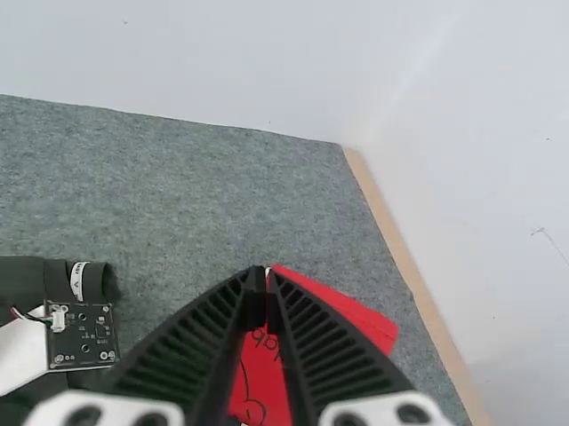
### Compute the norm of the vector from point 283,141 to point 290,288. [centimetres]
Approx. 52.7 cm

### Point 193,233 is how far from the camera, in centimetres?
Approx. 47.4 cm

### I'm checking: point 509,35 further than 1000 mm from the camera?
No

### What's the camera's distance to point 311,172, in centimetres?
Approx. 61.8 cm

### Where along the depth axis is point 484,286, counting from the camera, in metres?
Approx. 0.528 m

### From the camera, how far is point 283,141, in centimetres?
Approx. 63.5 cm

